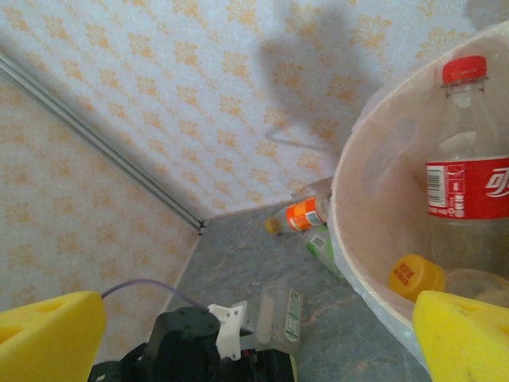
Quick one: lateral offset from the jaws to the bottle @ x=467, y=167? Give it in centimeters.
15.9 right
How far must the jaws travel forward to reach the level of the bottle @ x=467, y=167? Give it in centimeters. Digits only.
14.9
